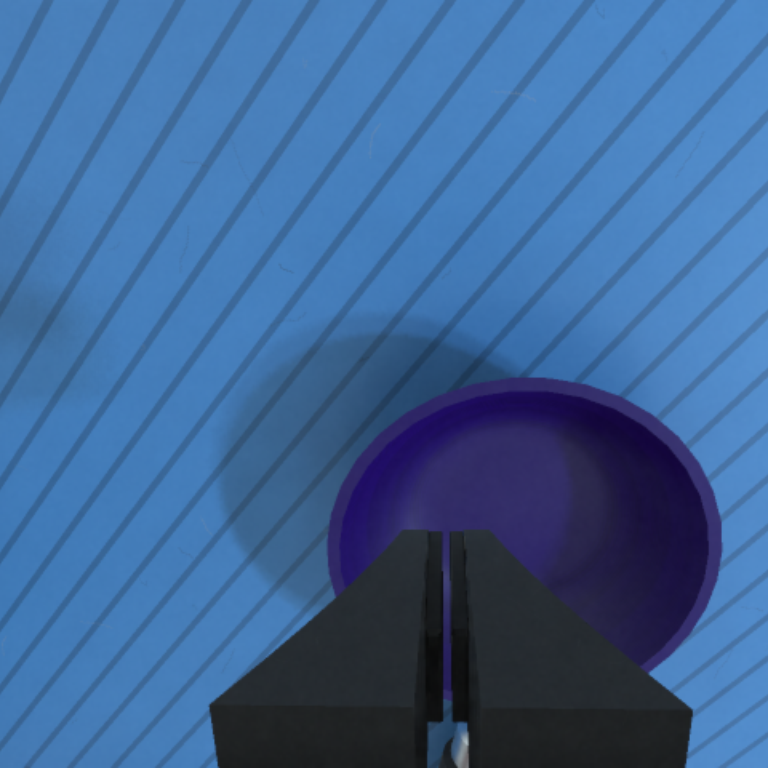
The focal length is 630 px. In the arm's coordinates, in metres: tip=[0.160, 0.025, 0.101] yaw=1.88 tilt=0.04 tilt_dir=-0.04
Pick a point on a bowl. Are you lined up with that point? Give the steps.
Bowl: at (548, 503)
Where the gripper would land: (448, 414)
Error right in the picture ≈ 0.026 m
Error up in the picture ≈ -0.030 m
Picture right, in the arm's axes = (cos(yaw), sin(yaw)) = (cos(1.88), sin(1.88)) = (-0.304, 0.953)
Picture up, in the arm's axes = (-sin(yaw), cos(yaw)) = (-0.953, -0.304)
Move = error right · picture right + error up · picture up = 0.026 · (-0.304, 0.953) + (-0.030) · (-0.953, -0.304) = (0.021, 0.034) m
Target = tip + move = (0.160, 0.025) + (0.021, 0.034) = (0.181, 0.059) m
Distance to move = √(0.021² + 0.034²) = 0.040 m
Lined up (within 0.02 m)? 0.040 ≥ 0.02, so no
